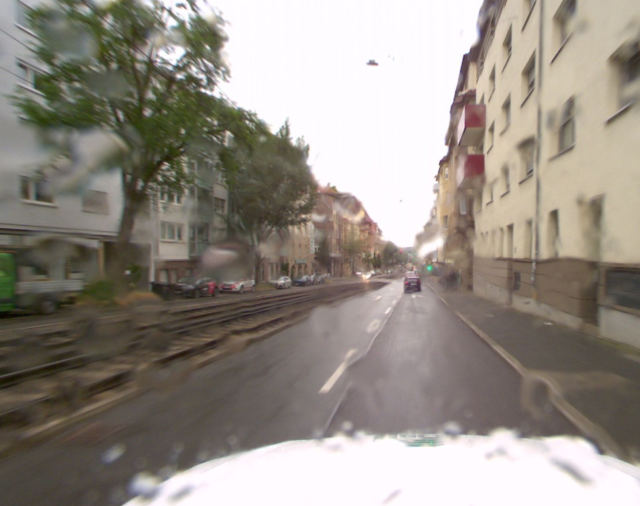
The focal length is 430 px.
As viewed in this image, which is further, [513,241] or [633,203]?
[513,241]

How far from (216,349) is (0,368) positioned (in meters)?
3.33

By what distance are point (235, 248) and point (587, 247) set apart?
38883 mm

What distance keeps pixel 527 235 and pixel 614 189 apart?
730cm

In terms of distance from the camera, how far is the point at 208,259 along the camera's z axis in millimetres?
41429

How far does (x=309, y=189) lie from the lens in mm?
42784

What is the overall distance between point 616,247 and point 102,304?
21.1 metres

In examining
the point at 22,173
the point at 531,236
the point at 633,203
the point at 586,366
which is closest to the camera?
the point at 586,366

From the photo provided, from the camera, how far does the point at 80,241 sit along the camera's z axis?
26.8 metres

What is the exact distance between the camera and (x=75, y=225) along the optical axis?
2625 centimetres

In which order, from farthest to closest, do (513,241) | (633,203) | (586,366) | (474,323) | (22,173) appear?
(22,173), (513,241), (474,323), (633,203), (586,366)

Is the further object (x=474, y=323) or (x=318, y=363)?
(x=474, y=323)

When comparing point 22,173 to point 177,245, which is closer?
point 22,173

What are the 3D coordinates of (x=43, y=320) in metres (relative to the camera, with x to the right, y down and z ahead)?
(-8.84, 2.27, 16.14)

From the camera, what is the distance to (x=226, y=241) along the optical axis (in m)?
45.0

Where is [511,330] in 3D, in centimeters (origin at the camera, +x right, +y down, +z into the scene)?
(478, 190, 986)

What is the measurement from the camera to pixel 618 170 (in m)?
7.57

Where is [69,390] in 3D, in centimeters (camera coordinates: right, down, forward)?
(-340, 192, 674)

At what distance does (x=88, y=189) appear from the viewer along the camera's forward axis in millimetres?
27227

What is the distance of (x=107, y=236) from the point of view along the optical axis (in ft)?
95.3

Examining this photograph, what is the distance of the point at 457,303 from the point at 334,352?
13255 mm

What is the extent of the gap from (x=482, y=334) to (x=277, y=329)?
5402 mm

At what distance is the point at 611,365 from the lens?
5.71m
